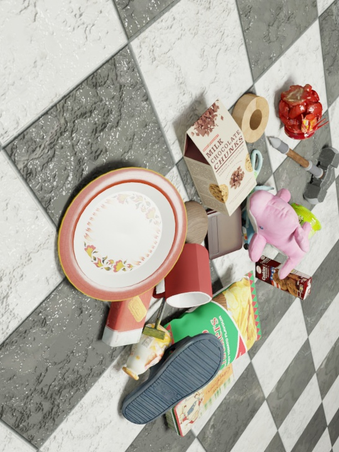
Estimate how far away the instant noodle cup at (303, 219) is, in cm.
142.2
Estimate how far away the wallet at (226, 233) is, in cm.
121.0
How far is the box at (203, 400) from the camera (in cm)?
135.8
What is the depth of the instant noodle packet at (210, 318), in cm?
127.2
